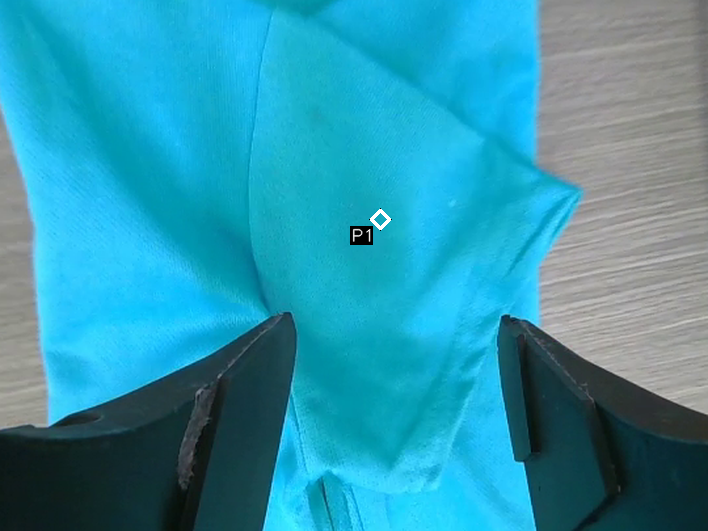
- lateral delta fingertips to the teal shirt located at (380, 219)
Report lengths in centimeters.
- 0.8 cm left
